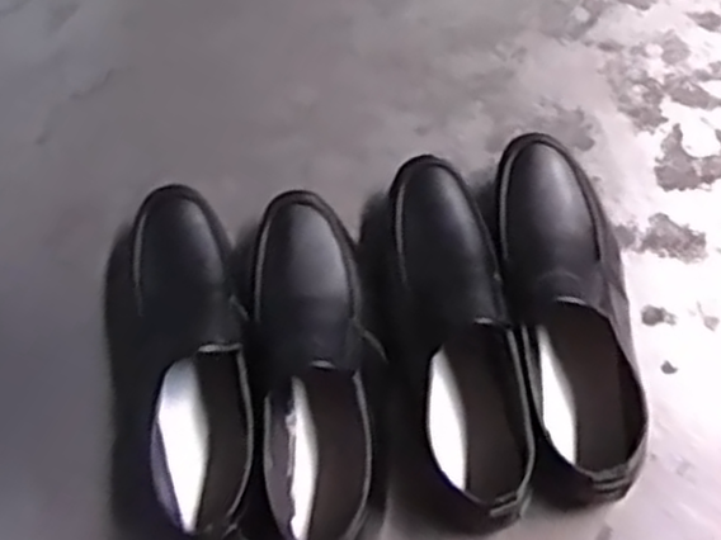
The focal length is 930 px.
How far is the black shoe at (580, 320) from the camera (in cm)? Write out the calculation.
Edge pixels: (528, 133), (611, 502)
True size across the line of sight ~ 29.4 cm
Size in pixels = sqrt((611 - 528)**2 + (502 - 133)**2) = 378 px
Depth = focal length * true size / size in pixels = 930 * 29.4 / 378 = 72.3 cm
